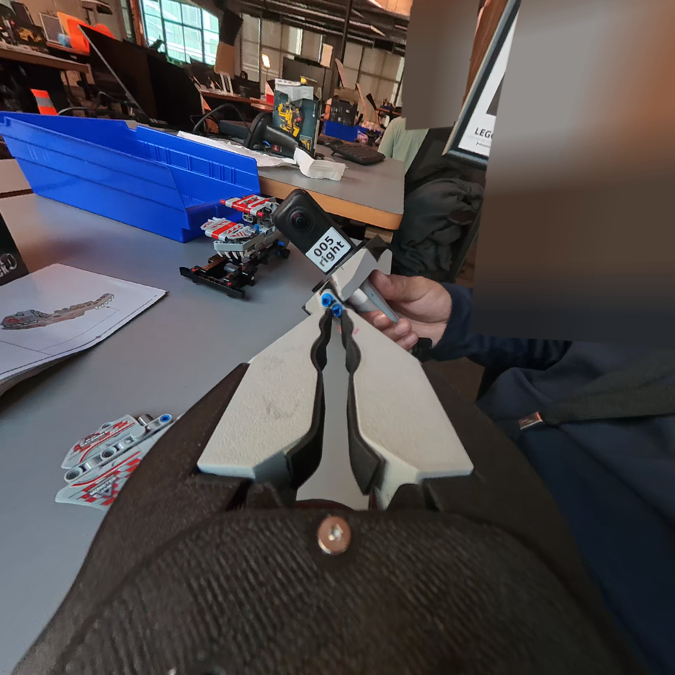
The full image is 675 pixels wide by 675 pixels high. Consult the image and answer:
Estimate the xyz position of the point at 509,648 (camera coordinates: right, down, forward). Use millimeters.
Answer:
(23, 42, 39)

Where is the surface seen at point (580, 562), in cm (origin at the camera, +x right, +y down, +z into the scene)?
(4.3, 4.0, 5.0)

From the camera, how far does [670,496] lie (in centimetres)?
12.2

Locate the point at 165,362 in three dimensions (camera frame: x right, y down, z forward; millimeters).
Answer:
(-145, 22, 240)

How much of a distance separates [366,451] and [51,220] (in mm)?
544

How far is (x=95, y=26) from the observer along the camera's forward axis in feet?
12.167

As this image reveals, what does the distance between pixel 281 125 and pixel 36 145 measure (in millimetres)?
568

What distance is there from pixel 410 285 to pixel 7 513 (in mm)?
293

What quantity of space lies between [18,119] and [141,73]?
1.640ft

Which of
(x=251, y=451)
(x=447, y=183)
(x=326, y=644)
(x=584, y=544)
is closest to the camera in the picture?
(x=326, y=644)

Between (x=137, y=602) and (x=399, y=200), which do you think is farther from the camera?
(x=399, y=200)

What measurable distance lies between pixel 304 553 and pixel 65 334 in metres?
0.297

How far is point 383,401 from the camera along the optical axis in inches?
3.22

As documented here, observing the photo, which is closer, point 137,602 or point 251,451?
point 137,602

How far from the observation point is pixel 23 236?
34.4cm

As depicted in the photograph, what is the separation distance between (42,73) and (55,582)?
2790mm

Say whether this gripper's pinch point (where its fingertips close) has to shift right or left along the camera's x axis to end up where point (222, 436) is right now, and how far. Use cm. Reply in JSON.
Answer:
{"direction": "left", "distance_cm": 2.9}

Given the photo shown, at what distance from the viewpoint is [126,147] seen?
1.810 ft

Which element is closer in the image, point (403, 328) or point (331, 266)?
point (403, 328)

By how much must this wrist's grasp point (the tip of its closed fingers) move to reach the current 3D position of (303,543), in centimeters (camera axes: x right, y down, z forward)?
(-0.6, 5.0, -10.4)

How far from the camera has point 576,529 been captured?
14.5 centimetres

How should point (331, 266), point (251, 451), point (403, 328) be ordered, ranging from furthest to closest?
point (331, 266), point (403, 328), point (251, 451)

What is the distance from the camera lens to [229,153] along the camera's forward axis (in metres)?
0.515

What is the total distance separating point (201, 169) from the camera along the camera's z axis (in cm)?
54.3

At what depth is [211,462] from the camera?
65 mm

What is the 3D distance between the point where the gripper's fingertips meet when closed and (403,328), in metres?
0.112

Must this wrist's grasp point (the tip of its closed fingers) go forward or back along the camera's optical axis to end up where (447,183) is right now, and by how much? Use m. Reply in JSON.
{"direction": "forward", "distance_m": 0.945}
